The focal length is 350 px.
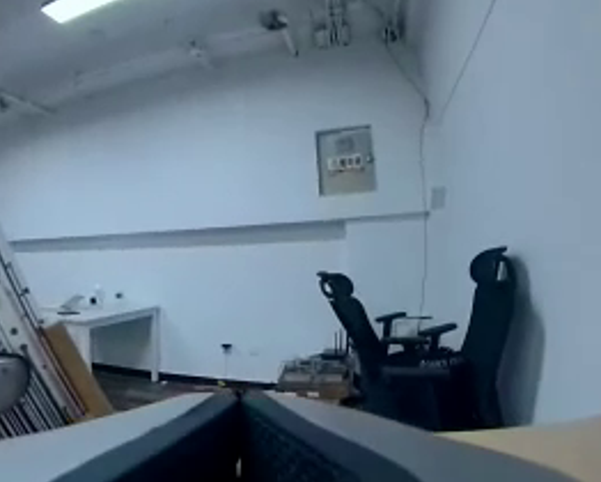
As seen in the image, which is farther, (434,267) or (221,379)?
(221,379)

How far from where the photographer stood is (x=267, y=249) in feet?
9.29

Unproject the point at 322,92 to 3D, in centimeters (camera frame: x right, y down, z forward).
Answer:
(19.8, -119.7, 270.3)

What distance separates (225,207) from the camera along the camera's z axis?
282.6 centimetres

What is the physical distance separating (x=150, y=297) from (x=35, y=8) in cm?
264.4

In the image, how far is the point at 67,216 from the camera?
10.219 feet

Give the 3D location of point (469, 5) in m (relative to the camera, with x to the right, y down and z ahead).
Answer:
(0.822, -1.077, 1.389)

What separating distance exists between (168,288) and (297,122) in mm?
1829

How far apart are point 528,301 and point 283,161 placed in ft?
6.59

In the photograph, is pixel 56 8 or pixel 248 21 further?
pixel 248 21

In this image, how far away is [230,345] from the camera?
9.364ft

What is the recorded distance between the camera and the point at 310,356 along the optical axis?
2.52 m

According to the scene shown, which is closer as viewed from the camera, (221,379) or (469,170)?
(469,170)

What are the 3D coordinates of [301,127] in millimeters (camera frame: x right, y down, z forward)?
(22, -913, 2726)

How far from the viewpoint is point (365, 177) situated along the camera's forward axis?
263.1 cm

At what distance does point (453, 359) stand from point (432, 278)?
1.26 m

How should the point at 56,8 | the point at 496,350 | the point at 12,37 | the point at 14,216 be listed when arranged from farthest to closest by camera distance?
the point at 14,216 → the point at 12,37 → the point at 56,8 → the point at 496,350

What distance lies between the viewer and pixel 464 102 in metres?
1.75

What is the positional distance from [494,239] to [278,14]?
1.90m

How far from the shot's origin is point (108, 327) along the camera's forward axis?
9.995 feet

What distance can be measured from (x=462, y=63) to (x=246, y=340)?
248.5 cm

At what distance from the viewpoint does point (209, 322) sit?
2890 mm

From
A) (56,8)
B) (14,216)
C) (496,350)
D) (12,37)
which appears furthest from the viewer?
(14,216)
